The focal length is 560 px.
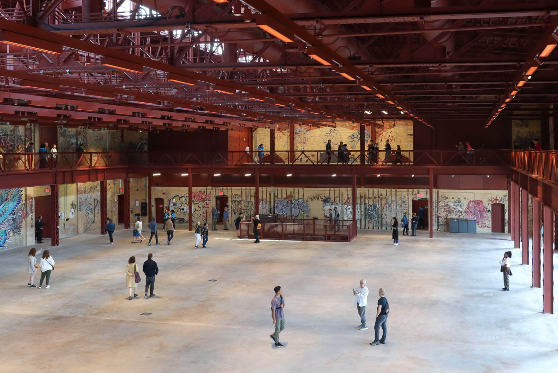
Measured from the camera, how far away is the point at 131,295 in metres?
18.9

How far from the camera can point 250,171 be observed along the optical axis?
3639 cm

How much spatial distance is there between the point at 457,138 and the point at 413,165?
927cm

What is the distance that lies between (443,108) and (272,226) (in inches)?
475

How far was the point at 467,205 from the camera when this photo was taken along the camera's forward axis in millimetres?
37467

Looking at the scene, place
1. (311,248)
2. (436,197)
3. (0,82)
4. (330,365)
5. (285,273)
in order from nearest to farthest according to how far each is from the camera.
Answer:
(330,365) < (0,82) < (285,273) < (311,248) < (436,197)

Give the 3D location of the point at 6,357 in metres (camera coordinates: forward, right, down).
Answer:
(13.30, -6.46, 4.05)

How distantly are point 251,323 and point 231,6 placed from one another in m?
10.1

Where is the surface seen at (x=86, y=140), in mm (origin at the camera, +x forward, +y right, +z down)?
(37525, -12992, -3115)

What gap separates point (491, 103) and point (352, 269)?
10.9 m

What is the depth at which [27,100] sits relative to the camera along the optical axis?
20183 mm

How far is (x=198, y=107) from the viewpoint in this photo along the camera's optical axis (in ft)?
73.8

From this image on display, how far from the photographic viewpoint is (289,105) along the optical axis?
2327 cm

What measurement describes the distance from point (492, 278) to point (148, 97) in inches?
579

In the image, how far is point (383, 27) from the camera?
12695mm

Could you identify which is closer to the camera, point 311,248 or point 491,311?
point 491,311

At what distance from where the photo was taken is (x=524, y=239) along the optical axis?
83.1ft

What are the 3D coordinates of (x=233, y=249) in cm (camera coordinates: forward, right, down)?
(3023, -243, 336)

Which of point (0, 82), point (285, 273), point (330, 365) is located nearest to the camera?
point (330, 365)

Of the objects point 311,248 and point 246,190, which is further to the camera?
point 246,190

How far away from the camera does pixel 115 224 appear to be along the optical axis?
1531 inches

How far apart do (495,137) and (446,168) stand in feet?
29.9

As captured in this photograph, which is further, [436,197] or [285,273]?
[436,197]
